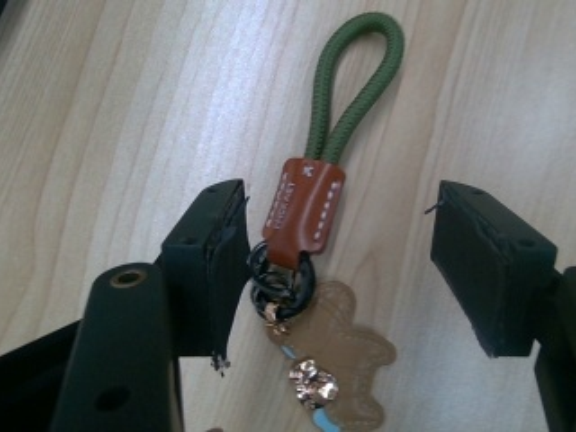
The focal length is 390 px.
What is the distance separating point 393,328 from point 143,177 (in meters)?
0.12

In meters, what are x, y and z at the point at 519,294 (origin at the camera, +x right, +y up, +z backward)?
(0.047, -0.016, -0.076)

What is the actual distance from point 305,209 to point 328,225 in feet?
0.03

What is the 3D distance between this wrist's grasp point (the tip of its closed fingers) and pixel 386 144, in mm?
61

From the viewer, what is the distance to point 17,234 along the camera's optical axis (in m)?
0.16

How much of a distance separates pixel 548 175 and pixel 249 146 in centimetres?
12.3

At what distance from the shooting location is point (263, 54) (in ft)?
0.52

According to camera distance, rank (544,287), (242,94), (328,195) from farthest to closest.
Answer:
(242,94) > (328,195) > (544,287)

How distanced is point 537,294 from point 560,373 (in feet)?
0.05

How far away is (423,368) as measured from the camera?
15.0 cm

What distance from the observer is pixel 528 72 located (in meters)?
0.16

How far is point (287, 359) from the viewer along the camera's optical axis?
0.15 metres

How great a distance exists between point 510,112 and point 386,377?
0.12 meters

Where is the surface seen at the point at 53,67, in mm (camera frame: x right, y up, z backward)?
(-92, 59, -160)

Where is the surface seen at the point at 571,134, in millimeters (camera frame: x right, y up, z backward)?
(119, 34, -154)

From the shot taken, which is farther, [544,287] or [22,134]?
[22,134]

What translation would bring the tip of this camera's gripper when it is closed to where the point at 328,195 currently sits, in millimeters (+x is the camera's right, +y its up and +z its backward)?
(2, 3, -32)

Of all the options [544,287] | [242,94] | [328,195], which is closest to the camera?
[544,287]

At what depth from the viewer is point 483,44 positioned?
0.16 meters

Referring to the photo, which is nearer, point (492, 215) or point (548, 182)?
point (492, 215)

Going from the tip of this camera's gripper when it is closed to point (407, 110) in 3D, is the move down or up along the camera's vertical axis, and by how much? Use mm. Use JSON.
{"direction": "up", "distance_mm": 39}

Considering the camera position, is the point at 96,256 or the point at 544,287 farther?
the point at 96,256

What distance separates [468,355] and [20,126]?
0.649ft

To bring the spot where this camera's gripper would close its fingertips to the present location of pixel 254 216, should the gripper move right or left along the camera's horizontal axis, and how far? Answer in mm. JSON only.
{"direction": "left", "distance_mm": 26}

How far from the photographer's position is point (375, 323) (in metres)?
0.15

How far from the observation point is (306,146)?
15.3cm

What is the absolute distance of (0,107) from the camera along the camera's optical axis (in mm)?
160
